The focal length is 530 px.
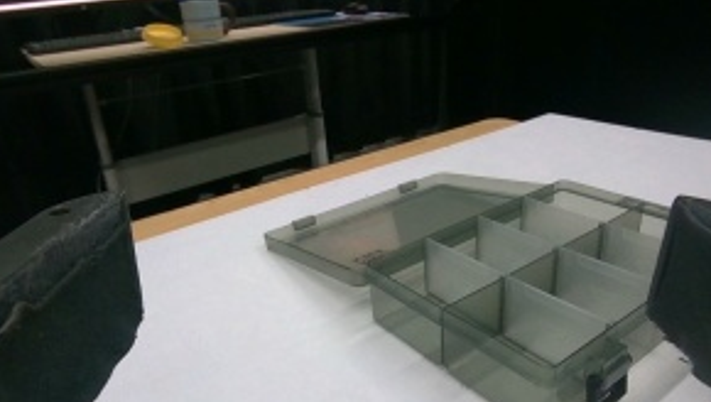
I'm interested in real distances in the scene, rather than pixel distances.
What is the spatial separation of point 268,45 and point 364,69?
85.6cm

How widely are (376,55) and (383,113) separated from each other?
230mm

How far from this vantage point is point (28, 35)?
59.48 inches

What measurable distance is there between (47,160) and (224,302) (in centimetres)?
161.1

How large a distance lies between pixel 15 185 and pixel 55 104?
0.913 ft

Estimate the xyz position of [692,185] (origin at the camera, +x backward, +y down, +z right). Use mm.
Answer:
(-510, -15, 324)

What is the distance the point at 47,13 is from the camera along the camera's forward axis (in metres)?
1.390

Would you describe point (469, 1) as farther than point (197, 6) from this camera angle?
Yes

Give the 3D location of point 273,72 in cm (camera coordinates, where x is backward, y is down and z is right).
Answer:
(-183.2, -43.3, -27.9)

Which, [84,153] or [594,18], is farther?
[84,153]

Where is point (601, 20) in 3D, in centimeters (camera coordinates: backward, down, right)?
(-129.3, -42.9, 58.8)

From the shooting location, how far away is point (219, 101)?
1.894 meters

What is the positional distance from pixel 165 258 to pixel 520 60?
1383 millimetres

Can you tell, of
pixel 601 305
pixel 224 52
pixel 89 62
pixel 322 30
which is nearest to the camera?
pixel 601 305

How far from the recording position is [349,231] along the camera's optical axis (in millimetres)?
437

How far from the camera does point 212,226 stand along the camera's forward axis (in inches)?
19.03

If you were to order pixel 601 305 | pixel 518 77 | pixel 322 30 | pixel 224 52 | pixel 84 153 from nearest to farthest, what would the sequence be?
pixel 601 305
pixel 224 52
pixel 322 30
pixel 518 77
pixel 84 153

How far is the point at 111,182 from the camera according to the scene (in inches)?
61.91

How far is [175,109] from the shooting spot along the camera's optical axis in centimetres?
183.8

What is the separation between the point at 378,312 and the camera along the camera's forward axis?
1.057 feet

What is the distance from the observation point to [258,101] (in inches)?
76.91

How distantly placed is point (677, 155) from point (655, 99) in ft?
2.323
